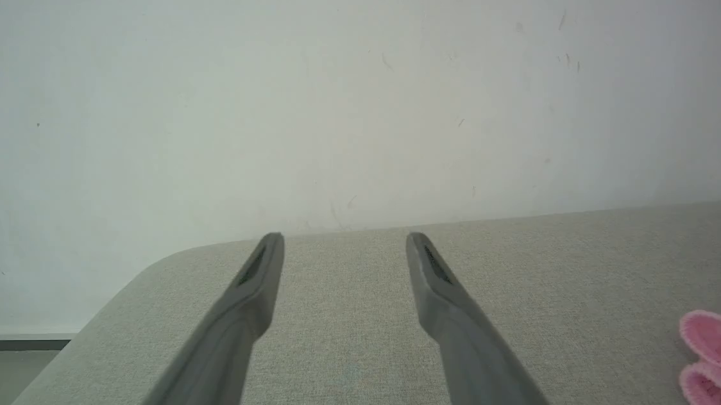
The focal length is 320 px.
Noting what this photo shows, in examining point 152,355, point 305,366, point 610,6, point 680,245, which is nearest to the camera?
point 305,366

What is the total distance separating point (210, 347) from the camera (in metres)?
0.065

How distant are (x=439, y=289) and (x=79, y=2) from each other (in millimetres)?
690

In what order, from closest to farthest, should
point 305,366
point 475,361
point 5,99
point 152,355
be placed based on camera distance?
1. point 475,361
2. point 305,366
3. point 152,355
4. point 5,99

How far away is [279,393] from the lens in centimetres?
23.8

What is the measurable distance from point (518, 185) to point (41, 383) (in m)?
0.701

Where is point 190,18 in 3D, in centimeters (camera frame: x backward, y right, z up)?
(-47.9, -26.4, 28.5)

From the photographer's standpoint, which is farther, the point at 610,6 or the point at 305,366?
the point at 610,6

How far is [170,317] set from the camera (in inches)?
13.35

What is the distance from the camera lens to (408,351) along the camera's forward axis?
255 millimetres

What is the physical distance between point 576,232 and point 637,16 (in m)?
0.354

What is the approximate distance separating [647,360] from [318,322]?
0.255 meters

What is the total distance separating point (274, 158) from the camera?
57.6cm

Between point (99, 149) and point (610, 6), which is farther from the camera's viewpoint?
point (99, 149)

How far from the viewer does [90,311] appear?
0.766 m

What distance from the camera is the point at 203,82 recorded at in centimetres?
52.0

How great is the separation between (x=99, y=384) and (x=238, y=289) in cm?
31.0

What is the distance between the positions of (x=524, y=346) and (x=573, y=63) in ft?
1.508

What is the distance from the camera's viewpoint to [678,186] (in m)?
0.576

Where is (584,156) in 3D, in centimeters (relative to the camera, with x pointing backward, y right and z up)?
(-55.7, 39.1, 8.2)

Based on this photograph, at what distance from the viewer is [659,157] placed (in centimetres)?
55.3

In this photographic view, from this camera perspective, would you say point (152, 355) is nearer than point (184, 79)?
Yes

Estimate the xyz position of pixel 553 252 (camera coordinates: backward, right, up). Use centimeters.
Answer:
(-36.0, 21.6, -5.6)
